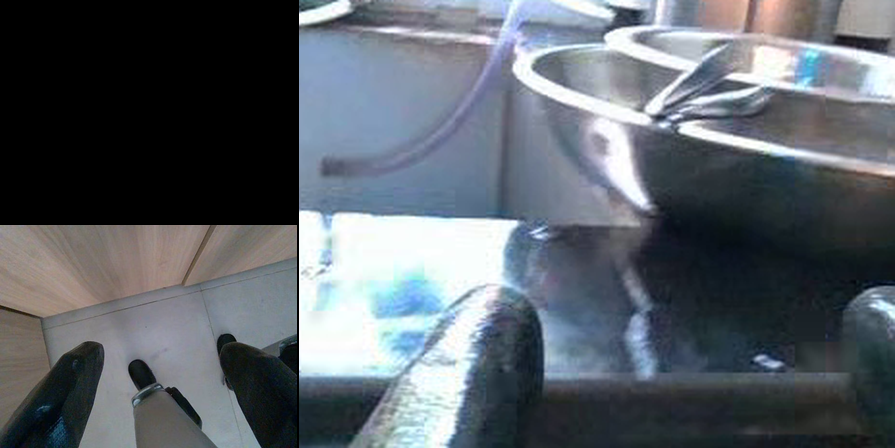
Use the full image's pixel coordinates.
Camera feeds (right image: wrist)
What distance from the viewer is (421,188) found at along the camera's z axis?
606 mm

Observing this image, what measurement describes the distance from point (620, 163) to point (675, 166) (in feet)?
0.058

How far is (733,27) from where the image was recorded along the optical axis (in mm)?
437

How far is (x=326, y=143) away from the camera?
0.584 meters

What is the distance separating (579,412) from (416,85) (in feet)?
1.673

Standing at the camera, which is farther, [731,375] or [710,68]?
[710,68]

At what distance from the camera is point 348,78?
22.54 inches

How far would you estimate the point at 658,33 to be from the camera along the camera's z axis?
286mm

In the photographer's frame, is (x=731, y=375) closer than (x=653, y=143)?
Yes

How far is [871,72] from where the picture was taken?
0.913ft

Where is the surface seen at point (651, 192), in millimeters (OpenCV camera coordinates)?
(14, -8, 194)

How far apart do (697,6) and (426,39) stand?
23.2 cm

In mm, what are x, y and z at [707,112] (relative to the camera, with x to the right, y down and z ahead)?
(31, -31, 219)

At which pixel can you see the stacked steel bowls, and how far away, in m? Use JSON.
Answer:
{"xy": [801, 134], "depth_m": 0.232}

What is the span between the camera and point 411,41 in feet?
1.905

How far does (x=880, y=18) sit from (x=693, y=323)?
1.501 ft

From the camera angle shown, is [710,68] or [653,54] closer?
[710,68]

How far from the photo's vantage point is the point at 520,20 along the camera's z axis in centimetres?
60.9
